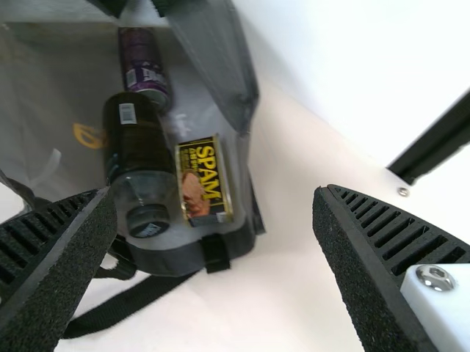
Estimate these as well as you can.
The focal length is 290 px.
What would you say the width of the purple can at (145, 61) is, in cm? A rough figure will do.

I'd put it at 5 centimetres.

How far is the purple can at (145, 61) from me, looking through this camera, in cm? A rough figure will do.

Roughly 36 centimetres.

